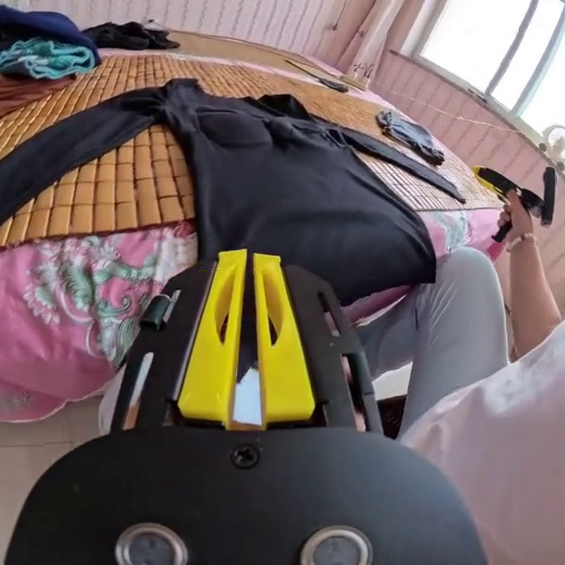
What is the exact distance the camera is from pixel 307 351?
80 millimetres

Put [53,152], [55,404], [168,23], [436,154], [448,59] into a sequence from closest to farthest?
[53,152]
[55,404]
[436,154]
[168,23]
[448,59]

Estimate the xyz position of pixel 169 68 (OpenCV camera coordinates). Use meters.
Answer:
(-0.351, -0.680, 0.600)

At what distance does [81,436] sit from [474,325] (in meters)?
1.006

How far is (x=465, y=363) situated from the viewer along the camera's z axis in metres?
0.431

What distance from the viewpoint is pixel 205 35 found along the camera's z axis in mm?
1289

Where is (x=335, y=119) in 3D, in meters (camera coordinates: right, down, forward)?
(0.189, -0.528, 0.751)

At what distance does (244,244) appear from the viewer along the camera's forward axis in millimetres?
300

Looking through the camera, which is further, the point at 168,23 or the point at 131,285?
the point at 168,23

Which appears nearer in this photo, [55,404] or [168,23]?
[55,404]

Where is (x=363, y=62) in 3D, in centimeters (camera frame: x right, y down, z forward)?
(80.8, -195.9, 179.6)

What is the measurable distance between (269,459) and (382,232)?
1.441 feet

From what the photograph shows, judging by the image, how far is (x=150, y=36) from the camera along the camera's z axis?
2.330 feet

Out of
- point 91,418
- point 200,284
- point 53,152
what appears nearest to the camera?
point 200,284

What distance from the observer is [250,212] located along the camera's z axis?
0.326 m

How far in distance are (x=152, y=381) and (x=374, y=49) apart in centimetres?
283.3

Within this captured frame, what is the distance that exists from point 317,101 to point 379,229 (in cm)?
70.0

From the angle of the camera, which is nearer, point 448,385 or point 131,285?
point 131,285

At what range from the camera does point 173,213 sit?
287mm

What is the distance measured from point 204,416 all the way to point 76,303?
0.760 feet

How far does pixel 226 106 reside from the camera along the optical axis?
523 mm

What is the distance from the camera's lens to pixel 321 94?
938 millimetres

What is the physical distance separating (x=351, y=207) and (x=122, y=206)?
1.150ft
